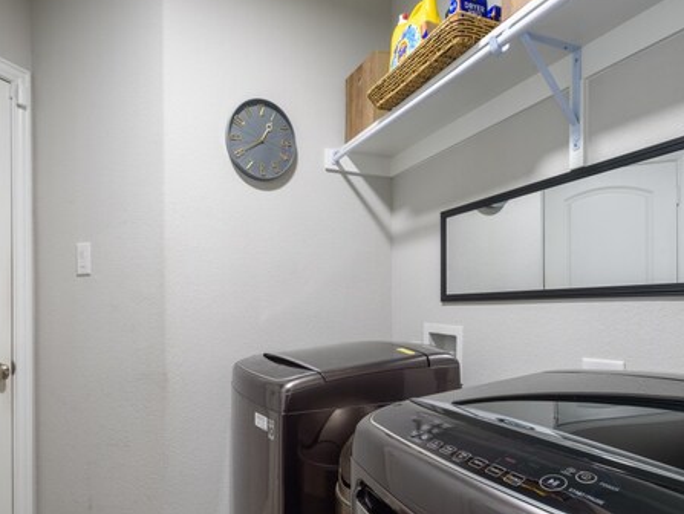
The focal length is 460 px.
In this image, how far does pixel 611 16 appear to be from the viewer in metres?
1.12

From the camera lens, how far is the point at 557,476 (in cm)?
44

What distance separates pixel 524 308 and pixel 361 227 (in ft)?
2.91

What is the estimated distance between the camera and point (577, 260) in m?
1.23

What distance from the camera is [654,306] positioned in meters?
1.04

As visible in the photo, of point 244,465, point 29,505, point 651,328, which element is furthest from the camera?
point 29,505

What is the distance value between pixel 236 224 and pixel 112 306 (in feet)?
1.87

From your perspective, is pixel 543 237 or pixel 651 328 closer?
pixel 651 328

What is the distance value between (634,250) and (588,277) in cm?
14

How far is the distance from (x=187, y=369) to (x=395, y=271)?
982 millimetres

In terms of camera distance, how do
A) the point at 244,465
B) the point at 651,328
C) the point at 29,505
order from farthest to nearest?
the point at 29,505 → the point at 244,465 → the point at 651,328

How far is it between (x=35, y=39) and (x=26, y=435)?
1.64 m

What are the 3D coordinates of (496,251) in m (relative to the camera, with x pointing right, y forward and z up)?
(0.50, 1.50, 0.01)

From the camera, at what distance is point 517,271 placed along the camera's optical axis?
1417 millimetres

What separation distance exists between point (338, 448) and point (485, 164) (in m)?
1.04

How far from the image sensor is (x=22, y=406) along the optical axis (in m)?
1.82

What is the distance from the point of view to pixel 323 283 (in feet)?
6.52

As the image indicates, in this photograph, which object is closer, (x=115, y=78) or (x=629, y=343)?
(x=629, y=343)

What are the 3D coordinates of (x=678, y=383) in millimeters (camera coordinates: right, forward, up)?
(507, 684, -191)

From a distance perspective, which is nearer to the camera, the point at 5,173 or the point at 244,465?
the point at 244,465

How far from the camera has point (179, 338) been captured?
171 cm

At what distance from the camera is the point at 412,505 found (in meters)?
0.51

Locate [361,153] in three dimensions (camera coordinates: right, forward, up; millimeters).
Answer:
(88, 2089, 448)
